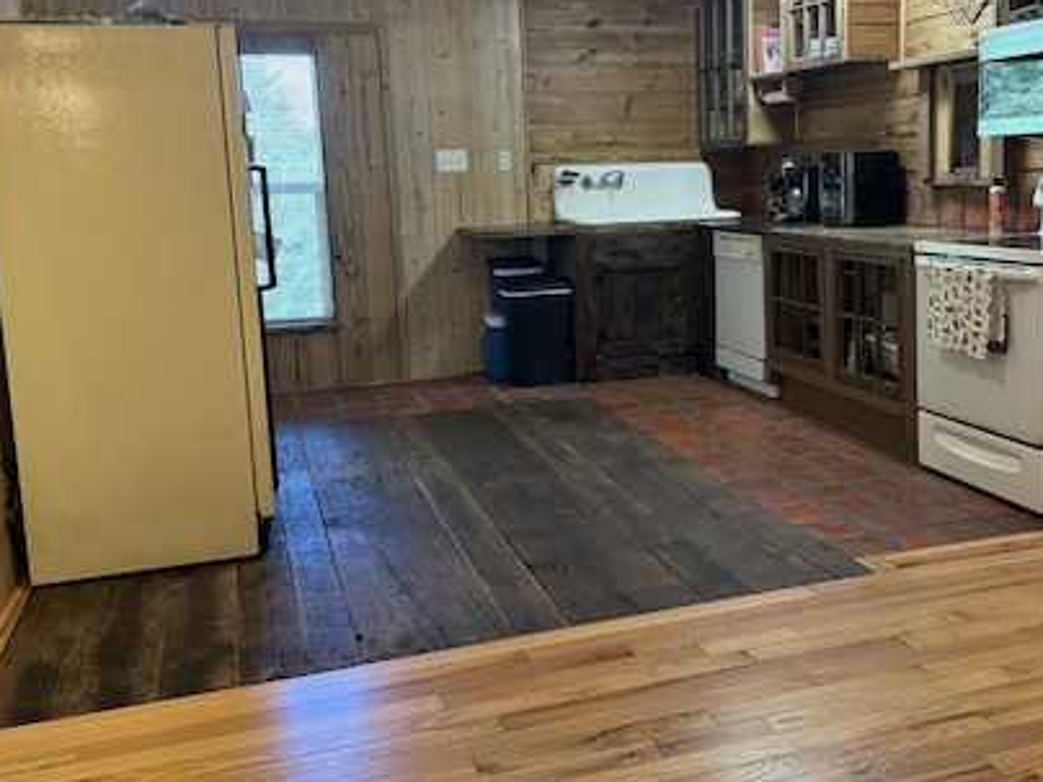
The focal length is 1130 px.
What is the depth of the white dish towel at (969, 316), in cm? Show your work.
Endpoints: (973, 262), (973, 359)
Physical size: about 33.7 cm
Apparent size = 359 - 262 = 97 px
Distance from the camera = focal length * physical size / apparent size = 1130 * 33.7 / 97 = 392.6 cm
